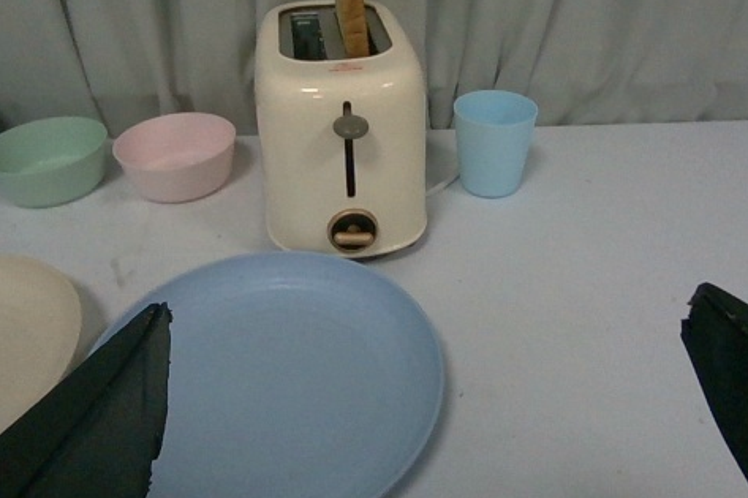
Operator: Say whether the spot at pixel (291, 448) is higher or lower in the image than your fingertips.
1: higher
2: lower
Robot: 2: lower
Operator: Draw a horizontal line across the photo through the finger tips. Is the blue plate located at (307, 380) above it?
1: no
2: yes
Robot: 1: no
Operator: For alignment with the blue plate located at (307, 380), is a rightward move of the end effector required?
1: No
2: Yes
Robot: 1: No
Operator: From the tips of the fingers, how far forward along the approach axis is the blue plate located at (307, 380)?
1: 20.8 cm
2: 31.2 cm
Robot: 1: 20.8 cm
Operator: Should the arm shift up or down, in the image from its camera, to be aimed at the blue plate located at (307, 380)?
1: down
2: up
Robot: 1: down
